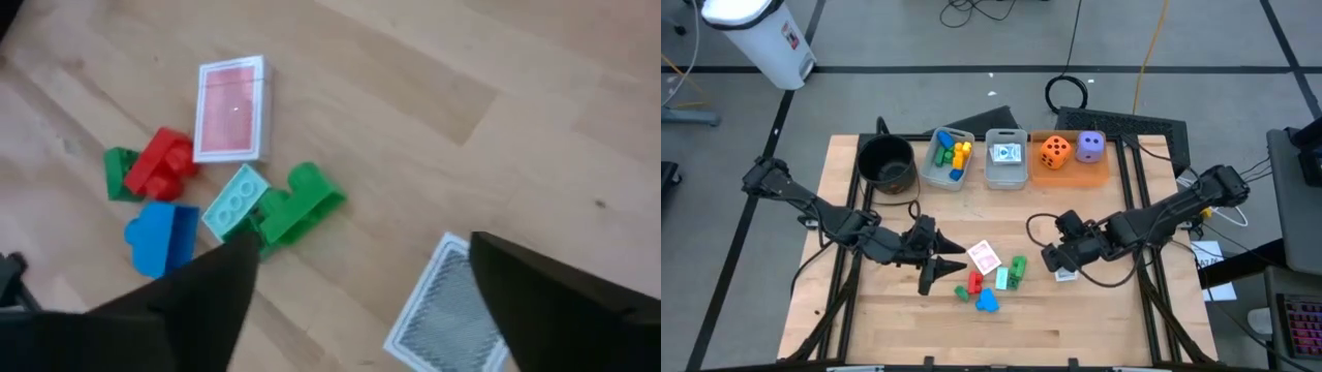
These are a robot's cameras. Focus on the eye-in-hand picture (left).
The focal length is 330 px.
aligned with the deck at pixel 448,309 within 2 inches? Return a boolean.
=> false
If the hand keeps moving straight where it points, how far until the fingertips are level with the deck at pixel 448,309? No need to be exact. Say it as you would aloud.
=> three inches
